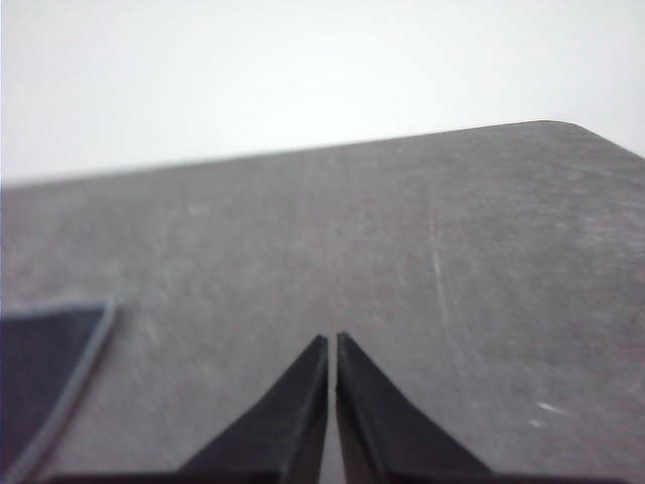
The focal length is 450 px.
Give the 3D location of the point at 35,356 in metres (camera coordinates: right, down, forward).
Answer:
(-0.221, 0.086, 0.342)

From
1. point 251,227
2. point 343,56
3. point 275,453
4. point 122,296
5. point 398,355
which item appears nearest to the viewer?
point 275,453

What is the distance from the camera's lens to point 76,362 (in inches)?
13.06

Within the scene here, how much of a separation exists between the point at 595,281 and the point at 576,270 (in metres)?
0.017

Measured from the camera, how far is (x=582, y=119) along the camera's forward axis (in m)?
0.708

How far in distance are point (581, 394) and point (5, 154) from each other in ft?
2.610

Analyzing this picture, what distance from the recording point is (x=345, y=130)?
2.298 ft

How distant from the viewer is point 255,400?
28.3 cm

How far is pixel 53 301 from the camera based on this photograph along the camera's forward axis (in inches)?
15.98

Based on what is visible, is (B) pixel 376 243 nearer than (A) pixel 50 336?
No

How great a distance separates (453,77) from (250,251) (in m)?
0.424

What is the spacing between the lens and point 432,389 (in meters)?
0.277

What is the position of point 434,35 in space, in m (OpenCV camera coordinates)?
(0.146, -0.288, 0.644)

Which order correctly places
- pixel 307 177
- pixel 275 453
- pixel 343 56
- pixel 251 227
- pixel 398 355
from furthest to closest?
pixel 343 56
pixel 307 177
pixel 251 227
pixel 398 355
pixel 275 453

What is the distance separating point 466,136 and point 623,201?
27.1 cm

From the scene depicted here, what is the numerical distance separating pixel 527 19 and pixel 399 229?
0.405 metres

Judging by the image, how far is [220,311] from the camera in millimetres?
368

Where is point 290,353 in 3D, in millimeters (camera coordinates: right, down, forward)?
(-28, 78, 317)

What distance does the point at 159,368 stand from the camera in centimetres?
31.8

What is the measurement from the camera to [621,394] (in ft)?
0.853

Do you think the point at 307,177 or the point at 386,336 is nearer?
the point at 386,336

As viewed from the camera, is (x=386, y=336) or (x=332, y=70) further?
(x=332, y=70)

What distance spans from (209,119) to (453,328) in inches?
20.10
